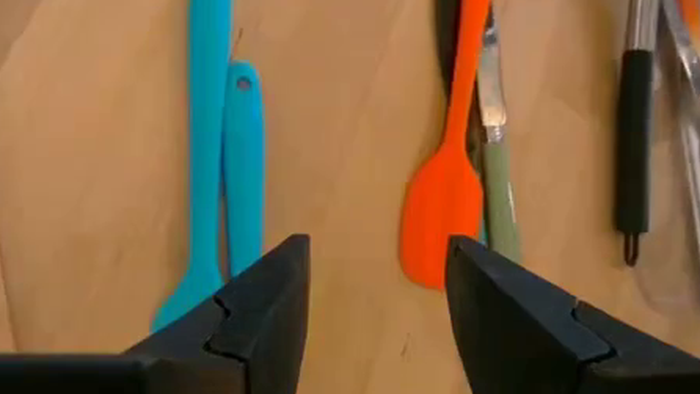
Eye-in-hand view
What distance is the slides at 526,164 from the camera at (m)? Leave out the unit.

No slides in view.

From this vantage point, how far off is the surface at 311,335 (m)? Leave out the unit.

0.224

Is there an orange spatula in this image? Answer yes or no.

Yes.

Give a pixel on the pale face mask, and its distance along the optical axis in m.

Not in frame.

